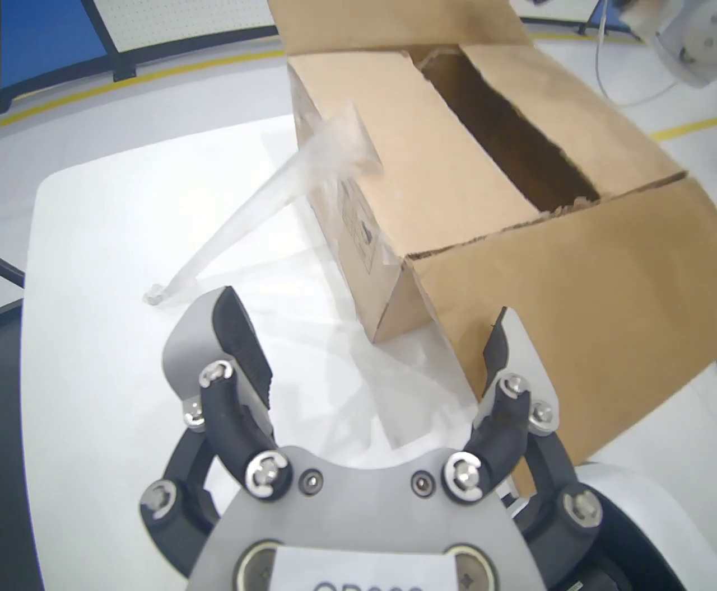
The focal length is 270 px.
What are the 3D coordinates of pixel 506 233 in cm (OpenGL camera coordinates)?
(8.1, 3.6, -15.3)

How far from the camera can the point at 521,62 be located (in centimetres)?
27.5

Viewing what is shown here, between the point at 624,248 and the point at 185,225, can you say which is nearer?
the point at 624,248

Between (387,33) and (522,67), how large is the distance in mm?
150

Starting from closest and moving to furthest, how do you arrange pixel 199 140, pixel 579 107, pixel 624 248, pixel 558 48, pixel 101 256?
1. pixel 624 248
2. pixel 579 107
3. pixel 101 256
4. pixel 199 140
5. pixel 558 48

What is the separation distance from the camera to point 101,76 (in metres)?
1.475

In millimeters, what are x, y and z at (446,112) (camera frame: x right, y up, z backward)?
(68, 154, -220)

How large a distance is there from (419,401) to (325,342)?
0.111 m

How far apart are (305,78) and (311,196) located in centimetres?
12.7

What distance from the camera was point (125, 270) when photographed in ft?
0.968

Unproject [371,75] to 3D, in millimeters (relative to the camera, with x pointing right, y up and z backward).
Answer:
(5, 194, -228)

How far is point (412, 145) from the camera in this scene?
193 mm

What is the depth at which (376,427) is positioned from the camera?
247 mm

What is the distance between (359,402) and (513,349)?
189 millimetres

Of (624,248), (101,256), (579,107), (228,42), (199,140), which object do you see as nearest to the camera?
(624,248)

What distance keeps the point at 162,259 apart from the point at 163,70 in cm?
210.6

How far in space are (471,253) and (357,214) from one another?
0.080 metres

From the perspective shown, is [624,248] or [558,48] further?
[558,48]

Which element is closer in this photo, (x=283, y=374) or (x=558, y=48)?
(x=283, y=374)

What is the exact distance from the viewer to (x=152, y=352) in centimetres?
25.9

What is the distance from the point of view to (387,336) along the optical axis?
0.888ft

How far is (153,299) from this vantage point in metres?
0.279

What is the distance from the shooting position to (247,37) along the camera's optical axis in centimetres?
167.8
